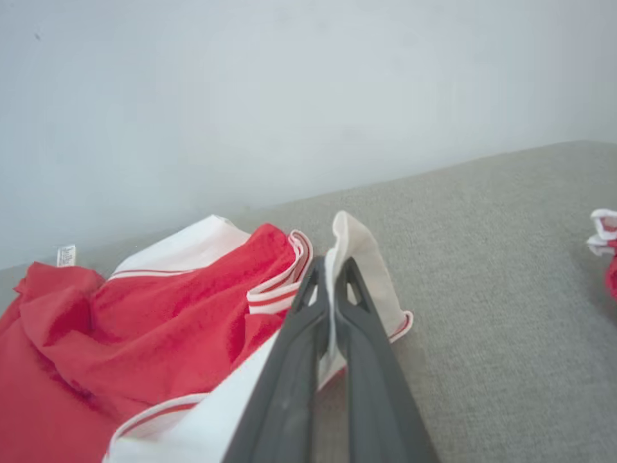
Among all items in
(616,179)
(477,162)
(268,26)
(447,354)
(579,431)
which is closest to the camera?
(579,431)

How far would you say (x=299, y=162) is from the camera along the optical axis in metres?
0.546

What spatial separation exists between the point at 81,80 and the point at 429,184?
0.497 m

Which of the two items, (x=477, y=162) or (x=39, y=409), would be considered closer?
(x=39, y=409)

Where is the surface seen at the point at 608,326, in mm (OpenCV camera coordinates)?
(187, 59, 170)

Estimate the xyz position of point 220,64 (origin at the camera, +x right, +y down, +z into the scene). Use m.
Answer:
(-0.119, -0.227, 0.461)

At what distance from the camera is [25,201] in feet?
1.986

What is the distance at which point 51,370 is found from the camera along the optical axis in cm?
26.1

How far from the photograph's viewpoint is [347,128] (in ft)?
1.660

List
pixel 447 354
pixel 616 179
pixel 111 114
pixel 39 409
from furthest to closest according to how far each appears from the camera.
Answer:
1. pixel 111 114
2. pixel 616 179
3. pixel 39 409
4. pixel 447 354

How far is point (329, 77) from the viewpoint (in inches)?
18.26

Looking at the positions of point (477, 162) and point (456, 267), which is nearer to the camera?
point (456, 267)

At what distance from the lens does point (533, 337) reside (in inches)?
7.11

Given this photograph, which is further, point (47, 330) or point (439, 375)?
point (47, 330)

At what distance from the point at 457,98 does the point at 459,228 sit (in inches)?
11.50

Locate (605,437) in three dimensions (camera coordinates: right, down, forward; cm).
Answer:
(15.1, 10.5, 13.3)

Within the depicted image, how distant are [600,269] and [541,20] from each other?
0.382m

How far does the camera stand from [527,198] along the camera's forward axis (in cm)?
28.5

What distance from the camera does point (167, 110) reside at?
1.651 feet

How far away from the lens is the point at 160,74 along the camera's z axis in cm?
47.3

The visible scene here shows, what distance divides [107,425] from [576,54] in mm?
680

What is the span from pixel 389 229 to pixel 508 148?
1.190 feet

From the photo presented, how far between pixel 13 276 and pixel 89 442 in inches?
14.90
